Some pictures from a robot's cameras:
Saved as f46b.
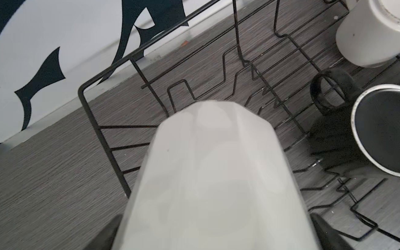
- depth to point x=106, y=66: 366 millimeters.
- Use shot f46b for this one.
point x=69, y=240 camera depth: 316 millimeters.
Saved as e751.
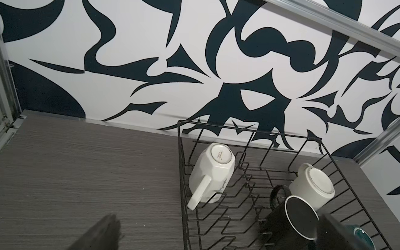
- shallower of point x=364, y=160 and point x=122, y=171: Point x=122, y=171.
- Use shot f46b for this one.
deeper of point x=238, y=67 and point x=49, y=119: Point x=49, y=119.
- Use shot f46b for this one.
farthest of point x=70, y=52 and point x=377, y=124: Point x=70, y=52.
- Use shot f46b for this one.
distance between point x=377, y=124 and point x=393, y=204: 171 millimeters.
